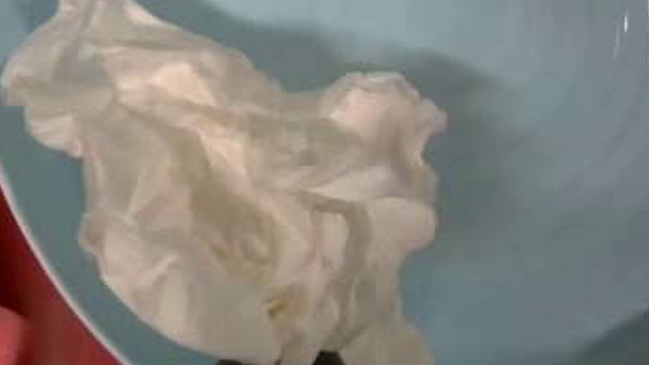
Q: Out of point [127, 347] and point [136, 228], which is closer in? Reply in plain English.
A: Going with point [136, 228].
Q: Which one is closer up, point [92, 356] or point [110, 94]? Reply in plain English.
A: Point [110, 94] is in front.
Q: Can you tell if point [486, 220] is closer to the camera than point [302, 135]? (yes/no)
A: No.
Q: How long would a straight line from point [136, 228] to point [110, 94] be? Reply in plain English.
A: It comes to 0.023 m.
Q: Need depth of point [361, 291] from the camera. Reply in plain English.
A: Close to 0.082 m.
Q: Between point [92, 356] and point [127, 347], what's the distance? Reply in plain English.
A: 0.035 m
